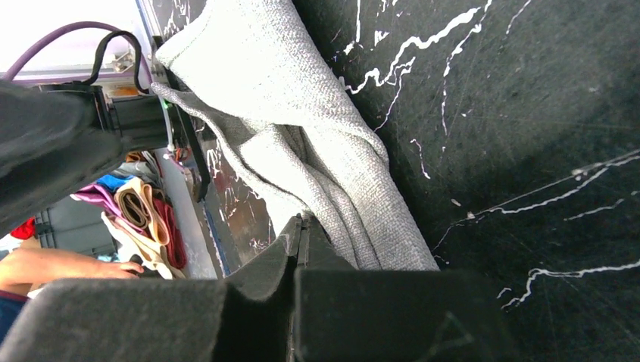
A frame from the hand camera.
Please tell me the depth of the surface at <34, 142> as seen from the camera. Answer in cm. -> 10.2 centimetres
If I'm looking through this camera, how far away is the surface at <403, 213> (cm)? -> 10.3 centimetres
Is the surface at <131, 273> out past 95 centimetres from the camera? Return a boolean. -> false
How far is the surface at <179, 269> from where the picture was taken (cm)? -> 64.8 centimetres
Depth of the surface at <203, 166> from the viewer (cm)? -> 34.2 centimetres
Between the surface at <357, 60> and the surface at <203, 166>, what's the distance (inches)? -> 10.5 inches
